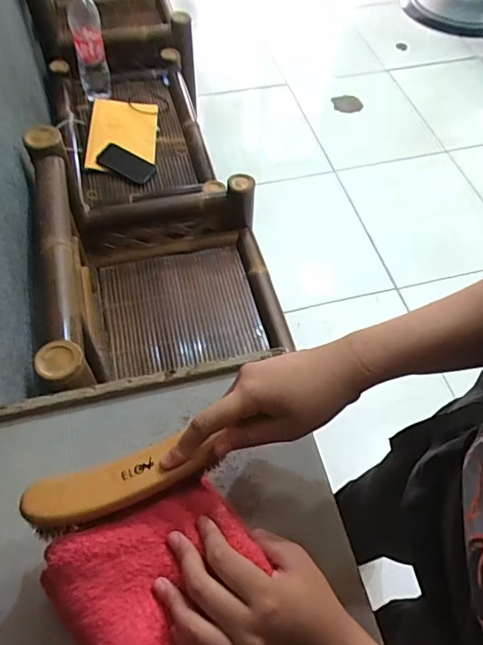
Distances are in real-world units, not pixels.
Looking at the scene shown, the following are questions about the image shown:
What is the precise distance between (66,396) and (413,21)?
2511 millimetres

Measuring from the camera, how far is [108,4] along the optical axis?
5.383 feet

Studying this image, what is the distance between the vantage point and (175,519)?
35.8cm

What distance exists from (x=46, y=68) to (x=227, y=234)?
29.30 inches

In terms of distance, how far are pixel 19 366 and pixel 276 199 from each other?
1313 mm

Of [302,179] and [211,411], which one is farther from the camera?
[302,179]

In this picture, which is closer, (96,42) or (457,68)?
(96,42)

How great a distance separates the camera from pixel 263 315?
47.25 inches

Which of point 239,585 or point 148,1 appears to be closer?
point 239,585

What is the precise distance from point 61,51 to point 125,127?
1.033ft

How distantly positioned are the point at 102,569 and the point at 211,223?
41.51 inches

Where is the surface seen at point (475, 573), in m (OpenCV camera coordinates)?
(0.146, 0.156, 0.304)

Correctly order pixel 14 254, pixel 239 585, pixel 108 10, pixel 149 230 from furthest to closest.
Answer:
1. pixel 108 10
2. pixel 149 230
3. pixel 14 254
4. pixel 239 585

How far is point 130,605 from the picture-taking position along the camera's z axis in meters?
0.321

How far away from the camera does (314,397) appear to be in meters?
0.354

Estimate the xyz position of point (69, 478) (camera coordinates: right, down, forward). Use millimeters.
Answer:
(-121, 110, 345)

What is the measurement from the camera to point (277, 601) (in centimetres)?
30.9

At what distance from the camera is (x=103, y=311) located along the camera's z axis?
3.775 ft

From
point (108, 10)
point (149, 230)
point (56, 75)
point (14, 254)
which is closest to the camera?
point (14, 254)

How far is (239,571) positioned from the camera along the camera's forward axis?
0.317 meters

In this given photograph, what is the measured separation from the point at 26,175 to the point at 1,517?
77.2cm

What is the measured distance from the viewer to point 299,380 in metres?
0.354

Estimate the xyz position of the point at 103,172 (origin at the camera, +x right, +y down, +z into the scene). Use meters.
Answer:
(-0.369, -0.399, 1.320)
